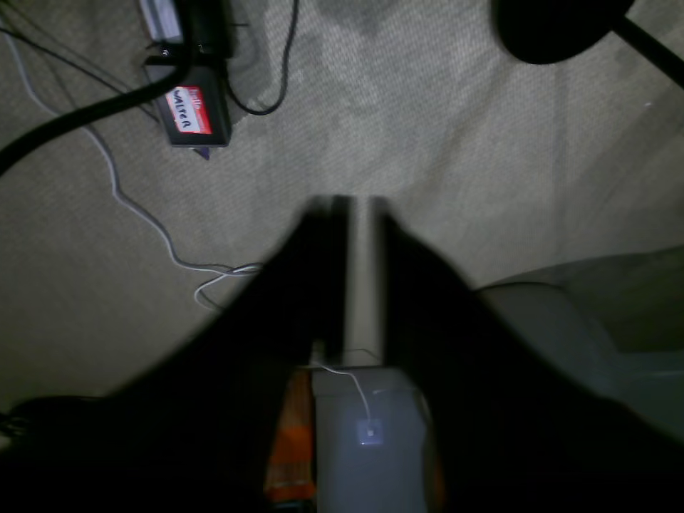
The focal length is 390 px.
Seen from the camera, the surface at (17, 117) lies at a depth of 25.4 centimeters.
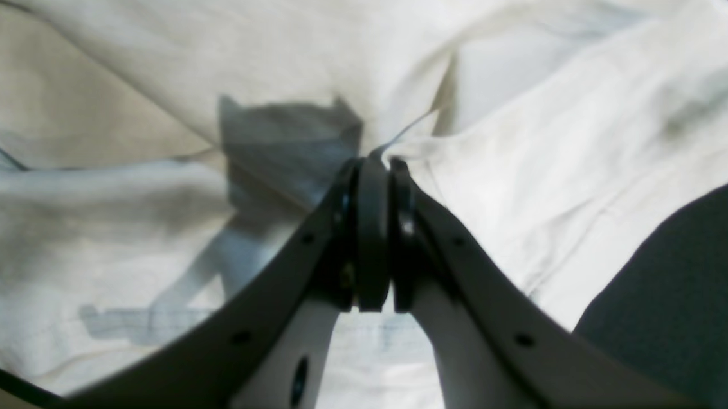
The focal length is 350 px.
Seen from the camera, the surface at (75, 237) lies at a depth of 11.6 centimeters.
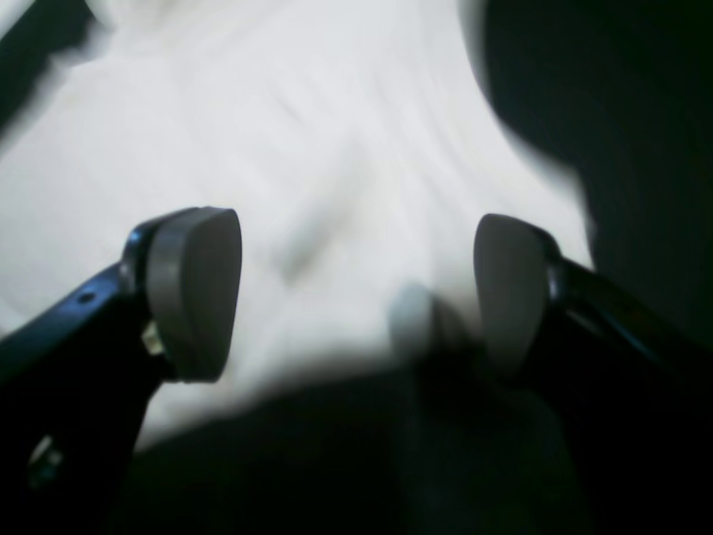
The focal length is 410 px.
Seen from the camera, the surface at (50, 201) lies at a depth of 37.1 centimeters.
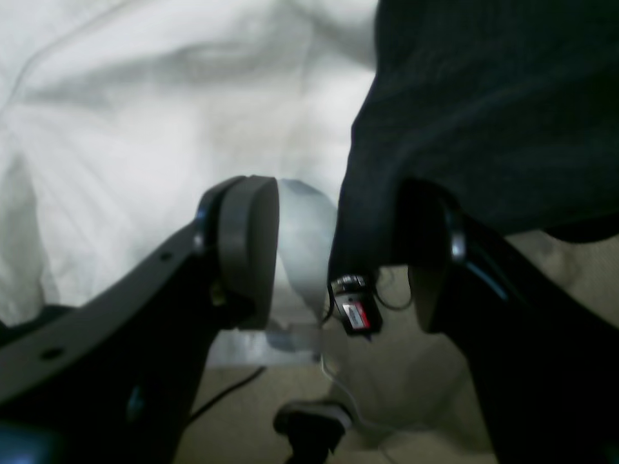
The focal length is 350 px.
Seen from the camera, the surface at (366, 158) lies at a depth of 11.0 centimeters.
